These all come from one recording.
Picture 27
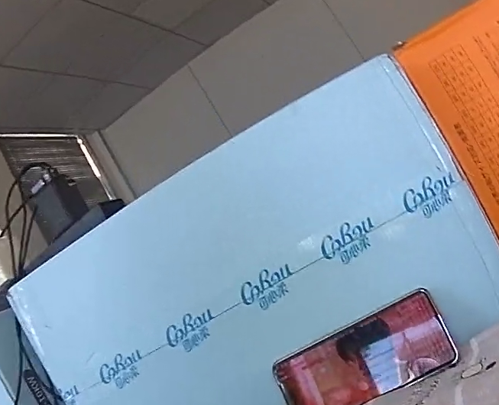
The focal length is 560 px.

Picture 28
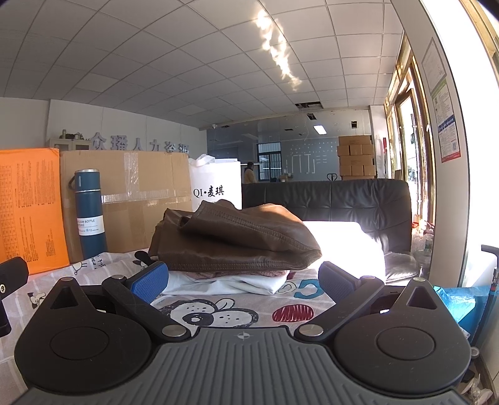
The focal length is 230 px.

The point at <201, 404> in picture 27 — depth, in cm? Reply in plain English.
53.5 cm, roughly.
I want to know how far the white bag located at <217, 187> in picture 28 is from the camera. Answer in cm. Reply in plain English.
Around 85.3 cm.
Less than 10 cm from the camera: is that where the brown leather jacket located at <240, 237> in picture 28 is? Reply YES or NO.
NO
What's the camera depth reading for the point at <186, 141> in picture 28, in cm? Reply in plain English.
Its depth is about 552.0 cm.
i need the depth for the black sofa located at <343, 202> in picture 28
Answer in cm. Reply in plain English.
Roughly 157.4 cm from the viewpoint.
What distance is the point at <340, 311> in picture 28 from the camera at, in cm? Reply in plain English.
Estimated at 6.4 cm.
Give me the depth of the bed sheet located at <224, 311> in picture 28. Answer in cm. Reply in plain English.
Somewhere near 26.5 cm.
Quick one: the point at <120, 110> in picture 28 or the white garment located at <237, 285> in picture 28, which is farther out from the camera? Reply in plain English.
The point at <120, 110> in picture 28 is further away.
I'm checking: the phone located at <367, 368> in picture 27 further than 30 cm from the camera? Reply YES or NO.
YES
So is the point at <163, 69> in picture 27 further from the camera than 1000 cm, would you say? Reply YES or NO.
NO
